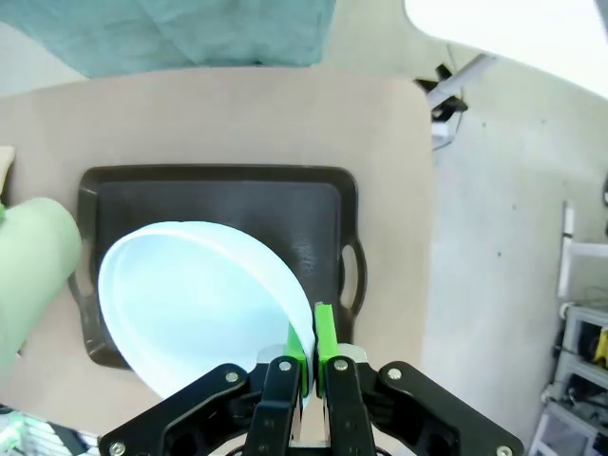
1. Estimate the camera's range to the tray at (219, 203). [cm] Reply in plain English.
Close to 44.9 centimeters.
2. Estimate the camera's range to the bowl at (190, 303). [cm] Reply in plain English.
Close to 16.2 centimeters.
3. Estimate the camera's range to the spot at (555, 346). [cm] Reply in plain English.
Close to 148.6 centimeters.
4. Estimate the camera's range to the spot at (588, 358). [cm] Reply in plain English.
Close to 128.5 centimeters.
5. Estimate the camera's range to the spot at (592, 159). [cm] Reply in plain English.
Close to 148.5 centimeters.
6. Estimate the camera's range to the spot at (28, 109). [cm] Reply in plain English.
Close to 41.7 centimeters.
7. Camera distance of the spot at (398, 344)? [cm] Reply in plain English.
Around 48.3 centimeters.
